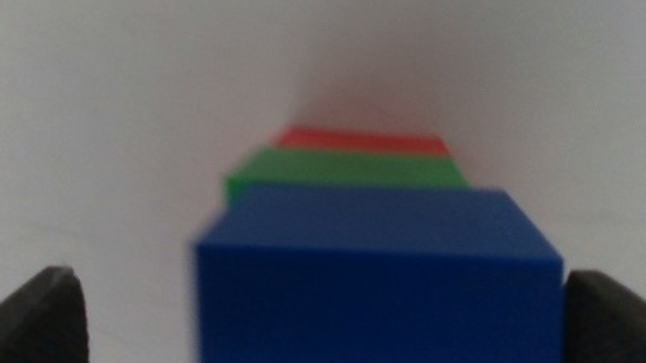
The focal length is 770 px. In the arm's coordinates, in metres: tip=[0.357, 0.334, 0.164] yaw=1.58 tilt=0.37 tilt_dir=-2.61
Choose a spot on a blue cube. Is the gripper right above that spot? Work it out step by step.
Blue cube: at (382, 290)
Going straight down, the gripper lands at: (317, 324)
Error right in the image ≈ 0.010 m
Error up in the image ≈ 0.007 m
Image right, in the arm's axes = (cos(yaw), sin(yaw)) = (cos(1.58), sin(1.58)) = (-0.009, 1.000)
Image up, in the arm's axes = (-sin(yaw), cos(yaw)) = (-1.000, -0.009)
Move = error right × image right + error up × image up = 0.010 × (-0.009, 1.000) + 0.007 × (-1.000, -0.009) = (-0.007, 0.010) m
New position = tip + move = (0.357, 0.334) + (-0.007, 0.010) = (0.350, 0.344) m
Length of the move = √((-0.007)² + 0.010²) = 0.012 m
Lined up (within 0.02 m)? 0.012 < 0.02, so yes
